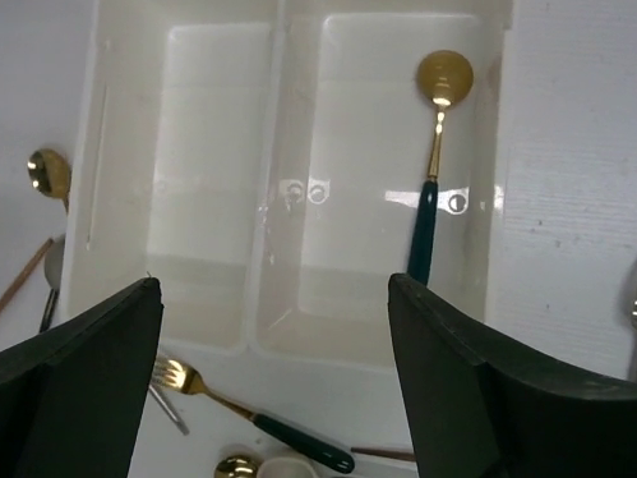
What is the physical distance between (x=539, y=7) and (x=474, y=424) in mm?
375

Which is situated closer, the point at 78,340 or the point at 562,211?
the point at 78,340

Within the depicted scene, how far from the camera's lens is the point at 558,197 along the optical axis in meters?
0.36

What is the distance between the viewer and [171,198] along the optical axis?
423 mm

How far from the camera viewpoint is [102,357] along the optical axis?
0.331 ft

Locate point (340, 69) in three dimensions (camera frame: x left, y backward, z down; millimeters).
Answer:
(-17, -392, -133)

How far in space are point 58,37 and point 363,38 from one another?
0.964ft

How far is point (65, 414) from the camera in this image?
0.09m

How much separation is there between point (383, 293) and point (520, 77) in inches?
7.37

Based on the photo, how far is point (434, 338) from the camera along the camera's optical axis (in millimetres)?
101

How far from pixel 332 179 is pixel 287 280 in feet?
0.29

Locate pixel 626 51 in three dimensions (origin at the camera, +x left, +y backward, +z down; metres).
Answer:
(-0.215, -0.356, -0.131)

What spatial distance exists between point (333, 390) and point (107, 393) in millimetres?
307

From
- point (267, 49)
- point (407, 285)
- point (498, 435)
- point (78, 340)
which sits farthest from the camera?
point (267, 49)

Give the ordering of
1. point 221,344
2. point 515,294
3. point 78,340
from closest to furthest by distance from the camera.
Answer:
point 78,340 < point 221,344 < point 515,294

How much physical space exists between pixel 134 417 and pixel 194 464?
0.33 metres

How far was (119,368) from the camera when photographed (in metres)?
0.11

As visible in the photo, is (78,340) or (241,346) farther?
(241,346)

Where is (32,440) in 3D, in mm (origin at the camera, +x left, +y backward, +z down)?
(43, -74, 30)

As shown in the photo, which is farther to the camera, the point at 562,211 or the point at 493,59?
the point at 562,211

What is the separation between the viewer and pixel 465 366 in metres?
0.08

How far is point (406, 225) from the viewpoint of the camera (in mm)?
379

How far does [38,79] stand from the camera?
46.2 cm
